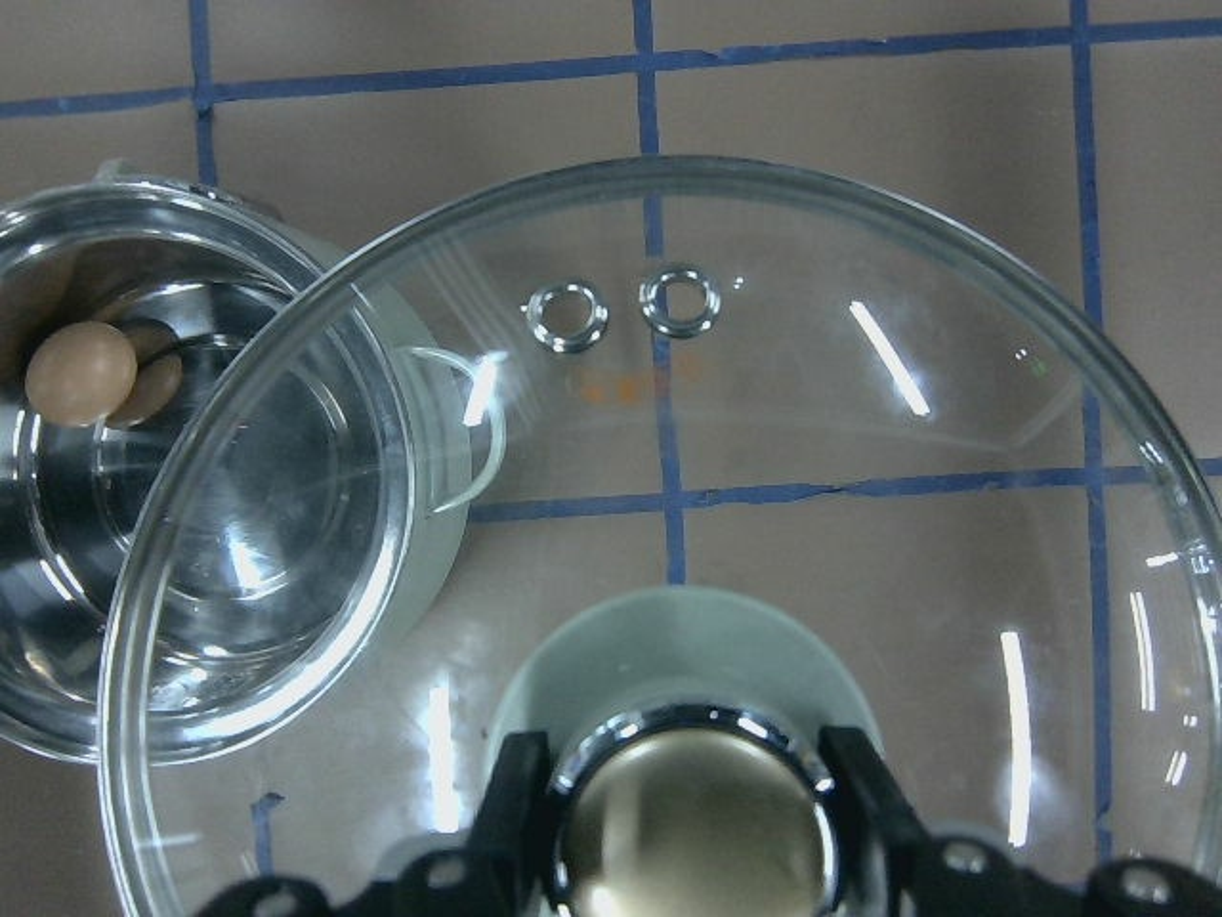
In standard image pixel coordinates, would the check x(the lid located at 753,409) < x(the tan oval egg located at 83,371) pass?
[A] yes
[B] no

[B] no

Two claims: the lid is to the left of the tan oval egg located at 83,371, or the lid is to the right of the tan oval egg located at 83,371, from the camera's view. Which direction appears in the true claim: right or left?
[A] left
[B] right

[B] right

